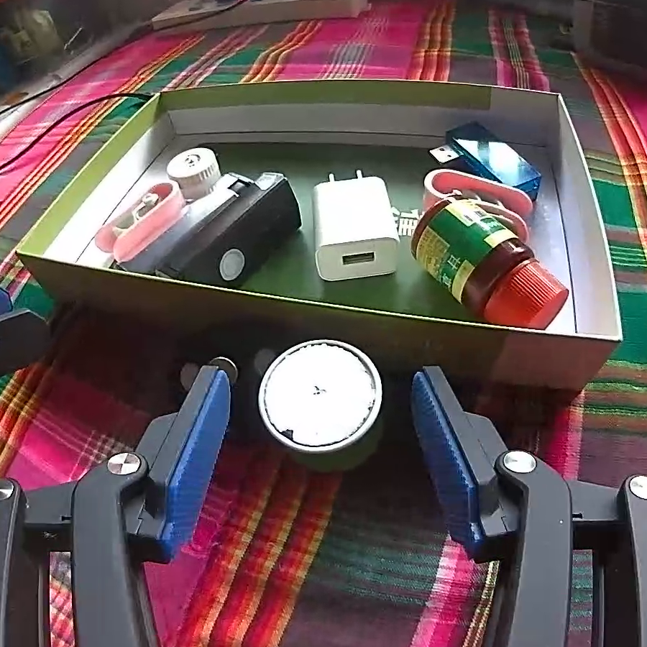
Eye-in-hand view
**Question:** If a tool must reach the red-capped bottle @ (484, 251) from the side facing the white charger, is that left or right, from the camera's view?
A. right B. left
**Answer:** B

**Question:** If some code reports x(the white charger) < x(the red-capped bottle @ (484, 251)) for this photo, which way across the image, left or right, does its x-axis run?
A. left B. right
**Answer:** B

